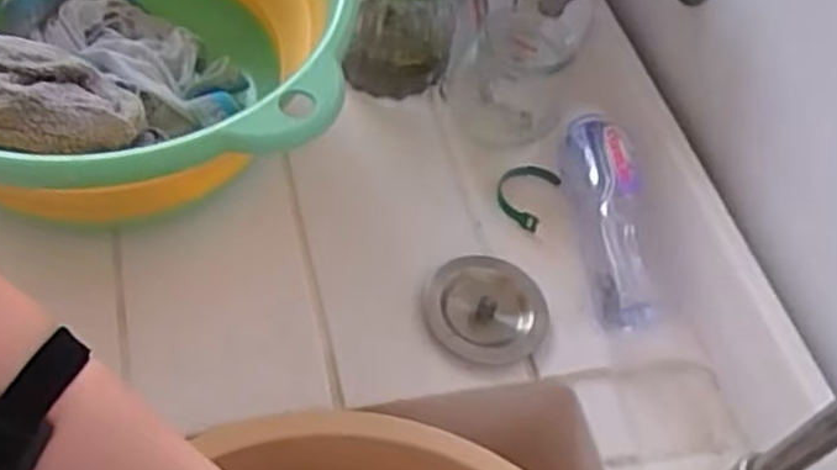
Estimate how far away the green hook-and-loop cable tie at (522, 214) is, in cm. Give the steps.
Endpoints: (549, 169), (518, 227)
Real span ≈ 5.1 cm
Span in pixels = √((549 − 518)² + (227 − 169)²) = 66 px
Focal length ≈ 870 px
Distance from the camera = focal length × real span / span in pixels = 870 × 5.1 / 66 = 67.2 cm
